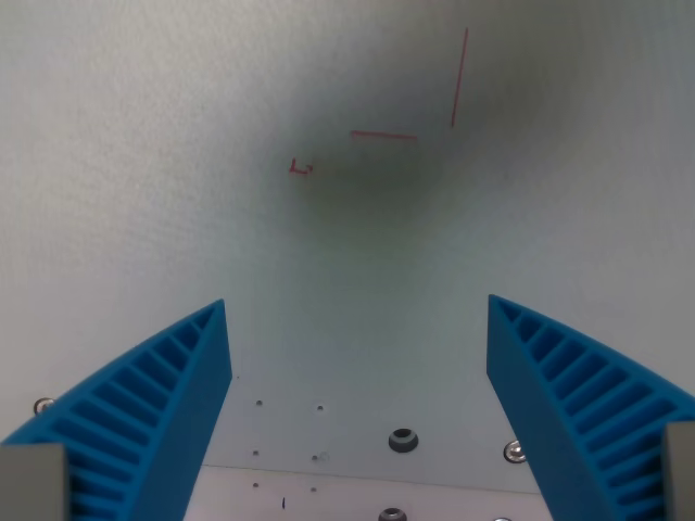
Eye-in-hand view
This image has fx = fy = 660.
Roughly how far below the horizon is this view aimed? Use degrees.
~68 deg
